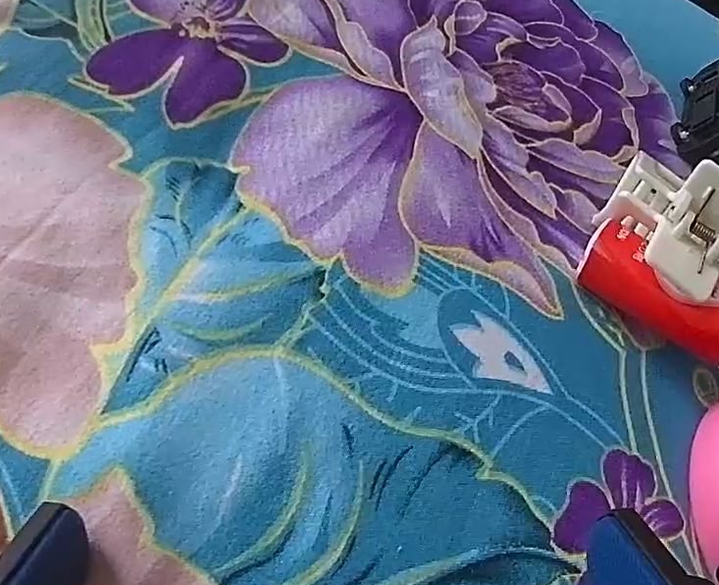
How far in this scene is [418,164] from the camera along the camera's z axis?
0.183 metres

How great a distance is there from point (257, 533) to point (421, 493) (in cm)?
3.8

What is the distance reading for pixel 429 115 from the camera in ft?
0.642

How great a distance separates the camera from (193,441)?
0.124 meters

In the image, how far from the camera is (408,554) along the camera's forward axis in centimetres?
12.1

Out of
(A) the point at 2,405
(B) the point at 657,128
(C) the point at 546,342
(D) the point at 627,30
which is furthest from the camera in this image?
(D) the point at 627,30

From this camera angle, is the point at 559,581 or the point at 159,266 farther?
the point at 159,266

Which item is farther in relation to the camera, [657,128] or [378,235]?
[657,128]

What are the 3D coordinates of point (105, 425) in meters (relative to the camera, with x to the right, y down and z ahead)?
(-0.055, 0.029, 0.121)

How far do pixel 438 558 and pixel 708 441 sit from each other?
0.088m

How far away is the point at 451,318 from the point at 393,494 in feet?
0.164

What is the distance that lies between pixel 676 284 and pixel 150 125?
157 mm

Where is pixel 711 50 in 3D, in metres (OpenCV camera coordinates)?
(0.202, -0.141, 0.284)

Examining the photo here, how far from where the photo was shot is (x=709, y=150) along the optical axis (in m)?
0.213

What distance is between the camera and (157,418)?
0.408ft

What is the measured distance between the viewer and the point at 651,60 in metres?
0.260

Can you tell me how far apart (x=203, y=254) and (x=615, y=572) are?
0.119 metres

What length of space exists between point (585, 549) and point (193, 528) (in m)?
0.092

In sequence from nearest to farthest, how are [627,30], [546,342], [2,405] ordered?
[2,405] < [546,342] < [627,30]

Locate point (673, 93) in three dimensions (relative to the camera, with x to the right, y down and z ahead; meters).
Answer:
(0.150, -0.097, 0.250)

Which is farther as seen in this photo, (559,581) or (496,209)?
(496,209)

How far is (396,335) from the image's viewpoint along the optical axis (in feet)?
0.490

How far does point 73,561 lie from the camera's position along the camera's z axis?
98mm
